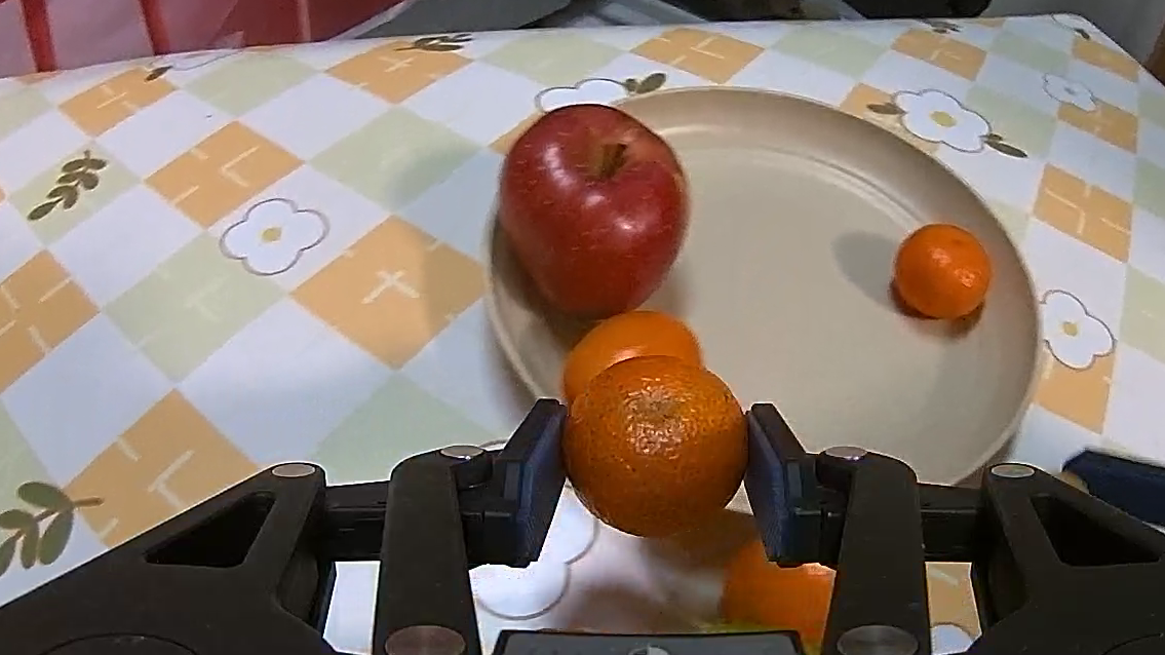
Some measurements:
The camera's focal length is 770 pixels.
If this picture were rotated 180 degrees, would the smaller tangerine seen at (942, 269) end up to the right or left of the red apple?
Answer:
left
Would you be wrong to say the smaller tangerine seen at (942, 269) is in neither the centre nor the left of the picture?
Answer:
no
